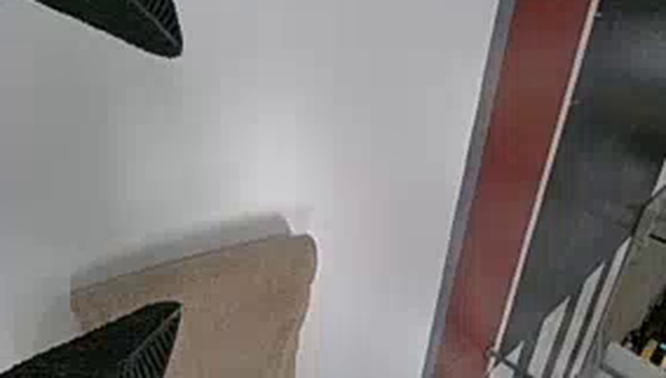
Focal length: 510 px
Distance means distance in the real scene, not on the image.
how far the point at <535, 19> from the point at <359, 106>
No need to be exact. ~219 cm
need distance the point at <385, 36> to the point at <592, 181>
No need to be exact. That's roughly 395 cm.
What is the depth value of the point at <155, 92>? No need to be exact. 31 cm from the camera.
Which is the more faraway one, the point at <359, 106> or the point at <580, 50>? Looks like the point at <580, 50>.
